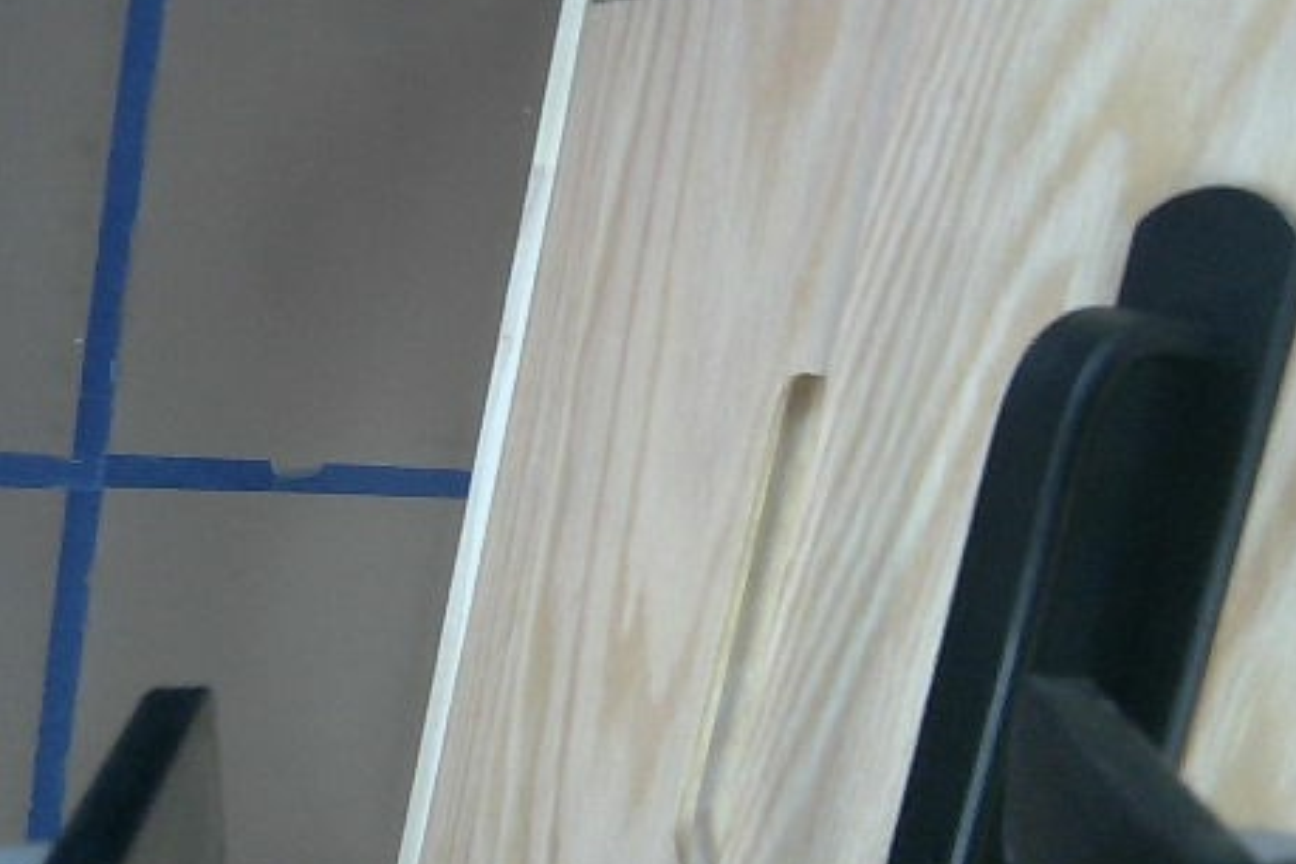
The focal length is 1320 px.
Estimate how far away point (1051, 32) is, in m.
0.239
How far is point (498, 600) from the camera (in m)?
0.407
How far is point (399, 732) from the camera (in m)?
0.443
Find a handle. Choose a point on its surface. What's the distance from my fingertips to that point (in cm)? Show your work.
Where the fingertips would meet: at (612, 723), depth ≈ 15.9 cm
Handle: at (1136, 408), depth ≈ 19.6 cm
Forward = object depth - fingertip depth = 19.6 - 15.9 = 3.7 cm
Right of the fingertips ≈ 8.0 cm
Down from the fingertips ≈ -3.8 cm
Distance = sqrt(forward^2 + right^2 + down^2) = sqrt(3.7^2 + 8.0^2 + (-3.8)^2) = 9.6 cm
